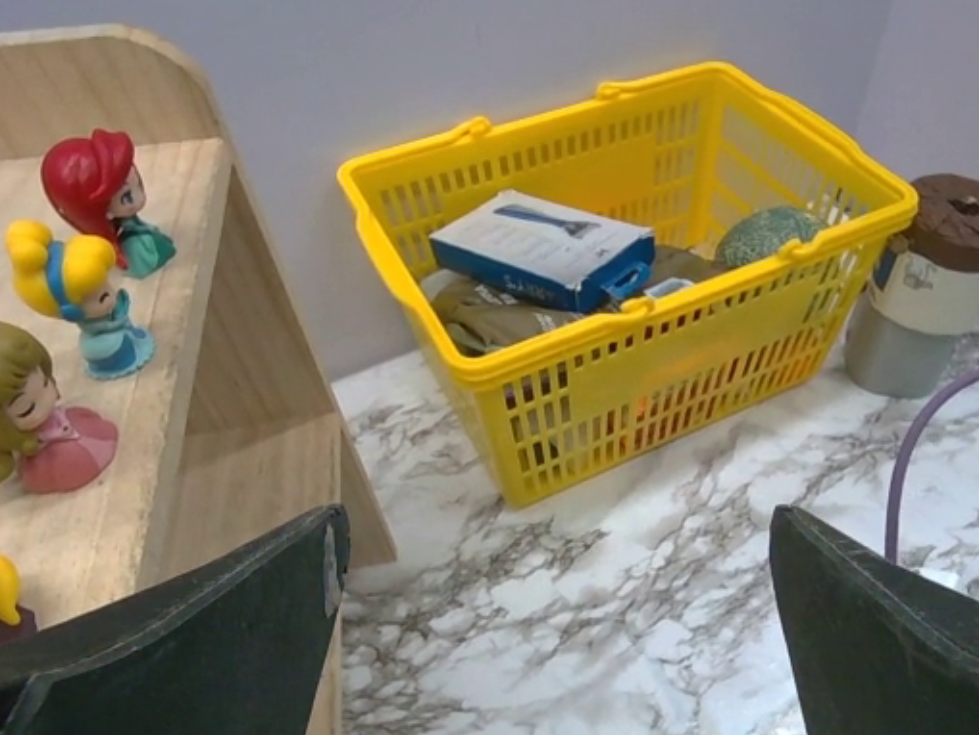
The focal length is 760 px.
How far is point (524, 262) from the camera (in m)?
0.675
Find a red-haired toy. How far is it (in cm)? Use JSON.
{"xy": [89, 174], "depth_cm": 27.9}
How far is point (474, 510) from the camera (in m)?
0.744
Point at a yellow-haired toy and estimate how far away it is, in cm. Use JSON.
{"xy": [64, 279], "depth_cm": 24.2}
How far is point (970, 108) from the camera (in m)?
0.877
